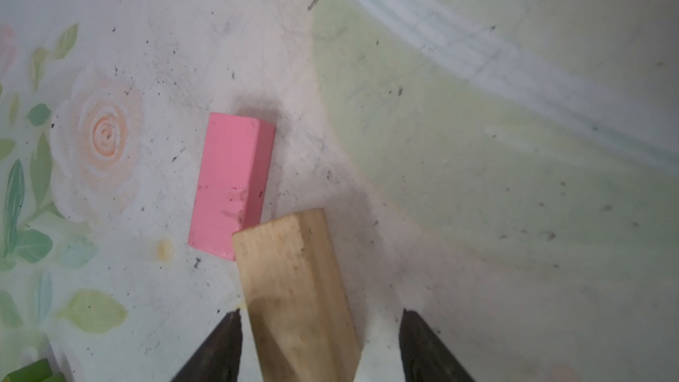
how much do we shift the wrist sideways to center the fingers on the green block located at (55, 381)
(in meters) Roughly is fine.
Left: 0.17 meters.
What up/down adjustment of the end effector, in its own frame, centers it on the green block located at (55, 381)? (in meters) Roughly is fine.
Down: 0.10 meters.
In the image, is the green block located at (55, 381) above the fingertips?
No.
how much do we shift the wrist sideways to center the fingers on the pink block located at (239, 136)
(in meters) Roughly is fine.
Left: 0.04 meters.
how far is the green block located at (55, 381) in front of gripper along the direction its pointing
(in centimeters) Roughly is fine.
4 centimeters.
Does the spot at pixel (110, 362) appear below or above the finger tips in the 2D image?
Below.
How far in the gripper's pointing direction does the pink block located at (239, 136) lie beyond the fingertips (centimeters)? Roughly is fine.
5 centimeters.
